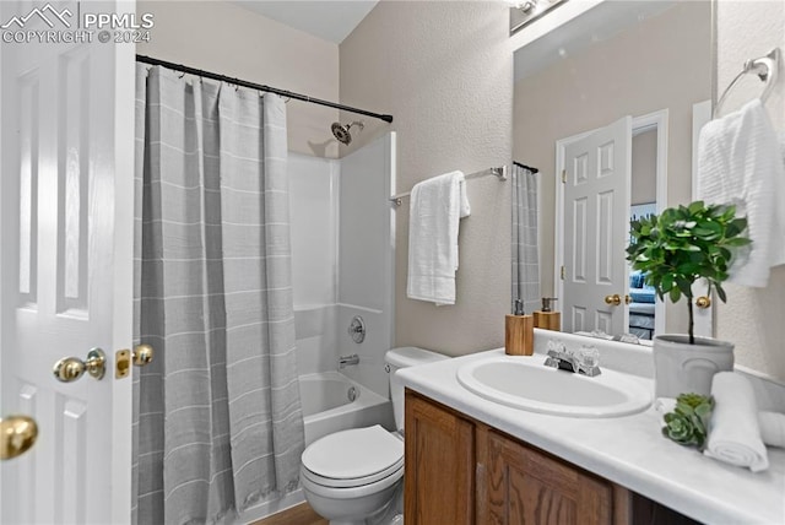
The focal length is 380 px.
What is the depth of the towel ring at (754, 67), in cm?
83.0
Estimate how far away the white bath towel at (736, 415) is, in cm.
61.1
